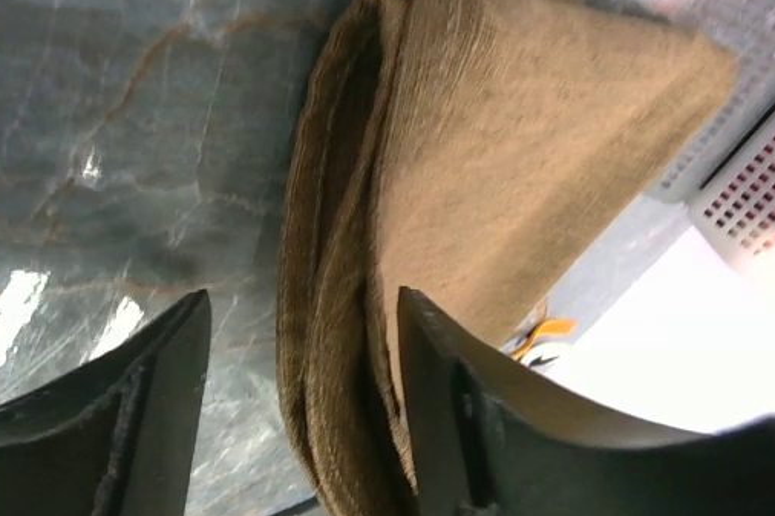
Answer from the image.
the cloth at (486, 120) forward separation from fingertips along the gripper's axis (inches) ... 1.6
L/R of the cloth at (486, 120) w.r.t. gripper ... right
